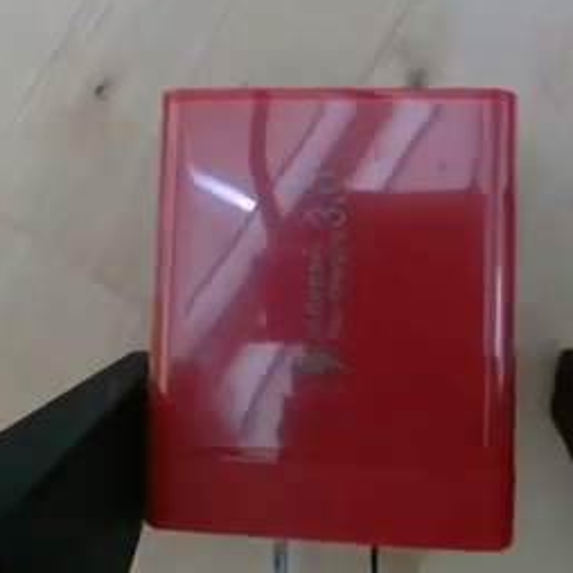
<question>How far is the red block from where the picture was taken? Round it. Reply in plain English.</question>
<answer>The range from the camera to the red block is 0.09 m.</answer>
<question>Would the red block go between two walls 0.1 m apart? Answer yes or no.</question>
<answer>Yes</answer>
